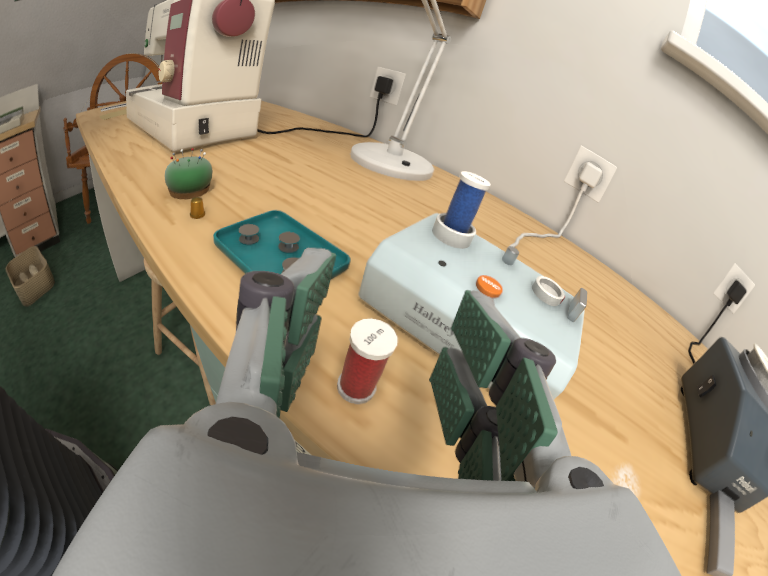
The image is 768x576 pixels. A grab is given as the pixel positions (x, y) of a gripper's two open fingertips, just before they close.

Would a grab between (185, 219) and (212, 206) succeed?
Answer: Yes

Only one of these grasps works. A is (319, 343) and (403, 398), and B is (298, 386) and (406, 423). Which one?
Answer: A

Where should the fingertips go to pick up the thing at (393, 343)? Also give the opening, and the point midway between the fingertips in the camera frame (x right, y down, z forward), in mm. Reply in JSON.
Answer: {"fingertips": [[326, 353], [400, 380]], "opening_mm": 49, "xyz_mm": [-13, 49, 192]}

